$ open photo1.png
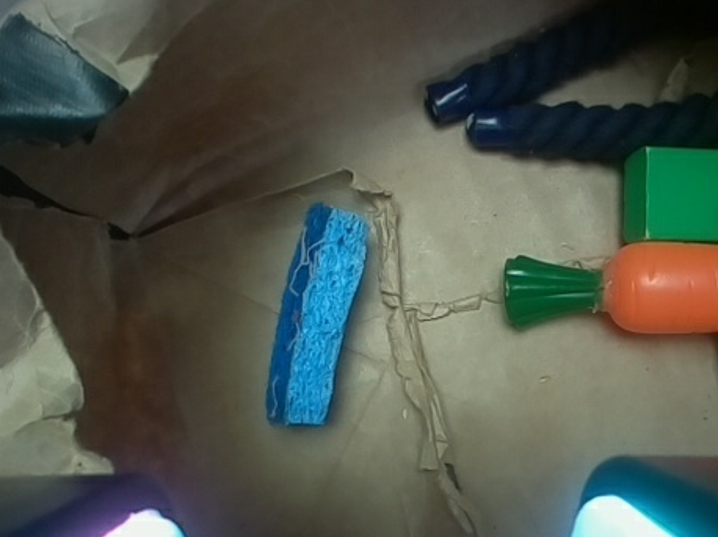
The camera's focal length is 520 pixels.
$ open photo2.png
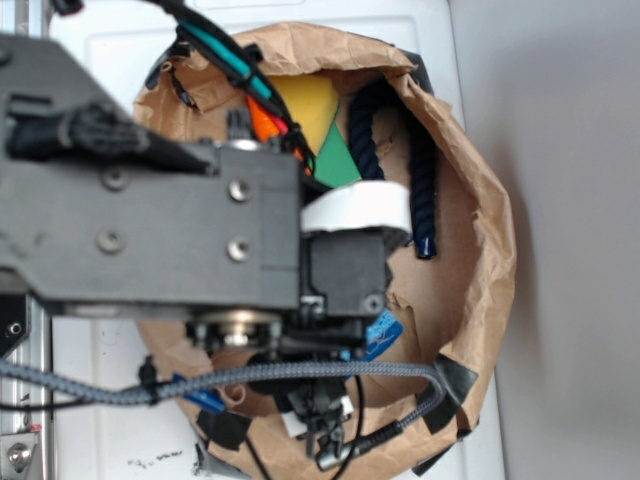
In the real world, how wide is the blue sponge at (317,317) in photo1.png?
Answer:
2.1 centimetres.
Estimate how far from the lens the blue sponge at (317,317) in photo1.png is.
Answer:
16.0 centimetres.
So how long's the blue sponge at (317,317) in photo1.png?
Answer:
6.9 centimetres.
